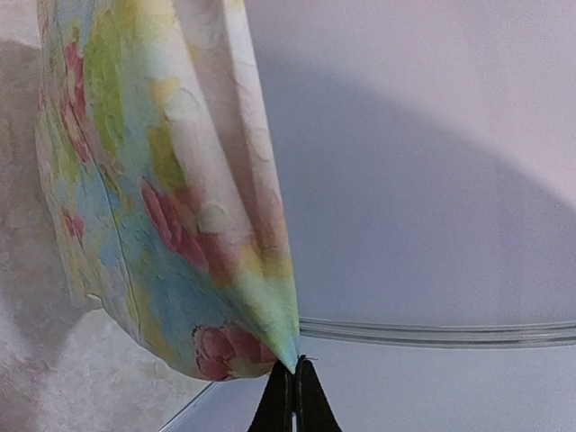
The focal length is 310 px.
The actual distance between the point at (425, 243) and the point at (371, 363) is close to 248mm.
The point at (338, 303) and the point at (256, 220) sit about 584mm from each other.
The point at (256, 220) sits 82mm from the camera.
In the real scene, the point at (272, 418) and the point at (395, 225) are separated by 480mm, point to point.
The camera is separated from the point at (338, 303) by 624mm.
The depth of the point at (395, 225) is 503mm.
